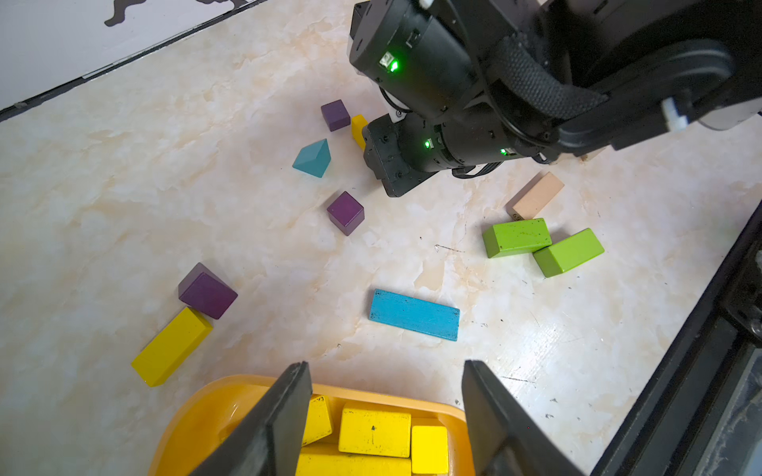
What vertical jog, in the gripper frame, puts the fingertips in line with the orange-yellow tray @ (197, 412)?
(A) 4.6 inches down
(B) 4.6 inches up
A
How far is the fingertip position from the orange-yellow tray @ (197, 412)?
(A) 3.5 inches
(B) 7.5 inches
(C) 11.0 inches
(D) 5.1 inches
B
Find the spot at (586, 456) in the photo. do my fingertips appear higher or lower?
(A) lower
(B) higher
B
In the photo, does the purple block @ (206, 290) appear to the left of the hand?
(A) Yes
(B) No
A
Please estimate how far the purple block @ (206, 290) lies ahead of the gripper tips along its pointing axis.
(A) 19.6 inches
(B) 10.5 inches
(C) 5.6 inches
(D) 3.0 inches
C
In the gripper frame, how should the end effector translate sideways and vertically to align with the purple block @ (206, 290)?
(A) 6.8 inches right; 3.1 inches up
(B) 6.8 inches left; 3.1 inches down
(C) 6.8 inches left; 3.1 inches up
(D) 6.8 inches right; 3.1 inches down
B
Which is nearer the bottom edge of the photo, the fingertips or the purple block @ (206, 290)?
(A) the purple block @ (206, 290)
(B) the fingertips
B
